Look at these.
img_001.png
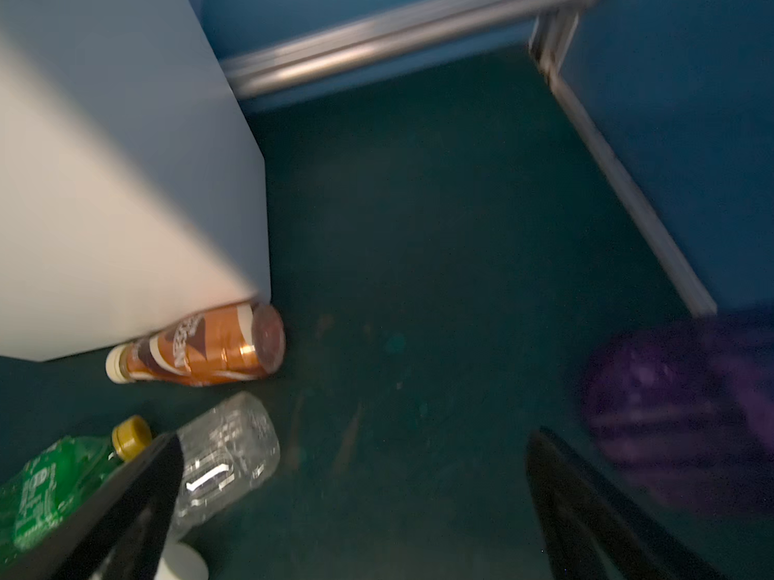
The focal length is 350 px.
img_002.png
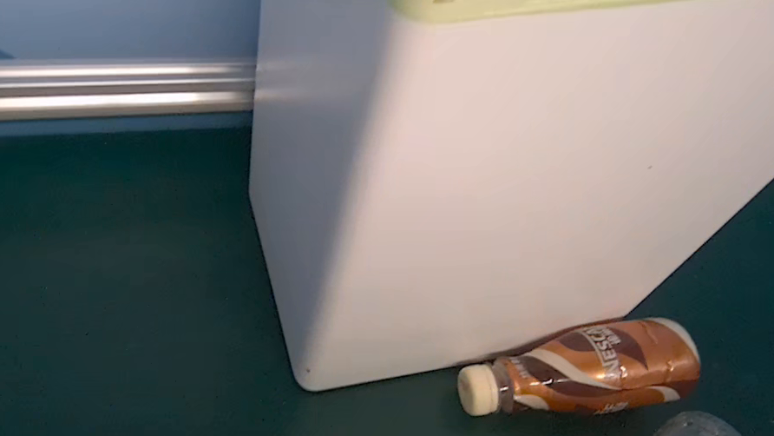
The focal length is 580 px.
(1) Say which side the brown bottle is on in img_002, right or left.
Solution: right
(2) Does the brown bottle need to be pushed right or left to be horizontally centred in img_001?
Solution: right
